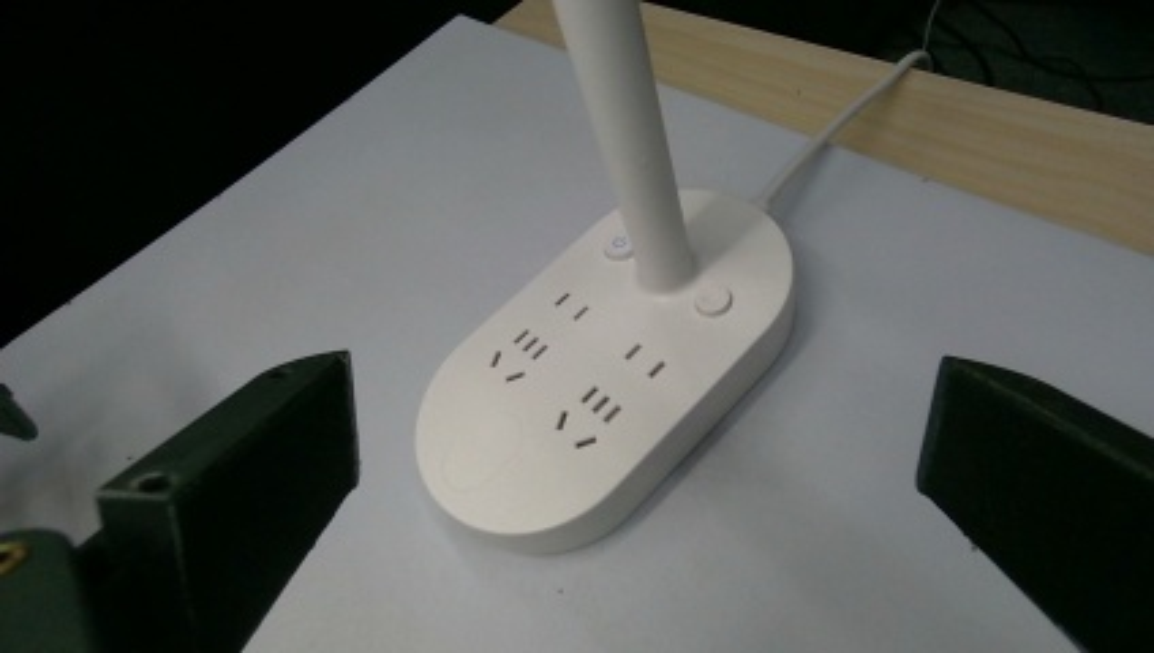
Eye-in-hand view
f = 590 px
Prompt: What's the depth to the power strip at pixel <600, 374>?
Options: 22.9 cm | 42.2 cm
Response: 22.9 cm

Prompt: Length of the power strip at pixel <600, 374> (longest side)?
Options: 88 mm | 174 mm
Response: 174 mm

